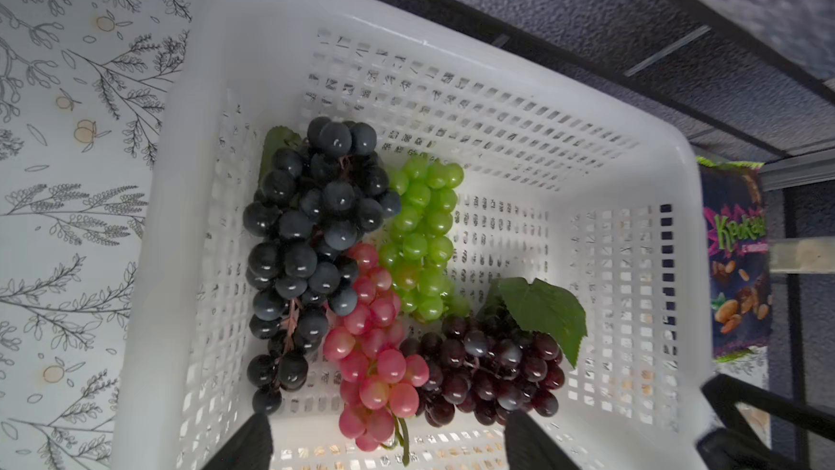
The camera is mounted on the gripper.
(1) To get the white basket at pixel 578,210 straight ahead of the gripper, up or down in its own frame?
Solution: down
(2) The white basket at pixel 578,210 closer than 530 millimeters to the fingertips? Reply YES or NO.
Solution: YES
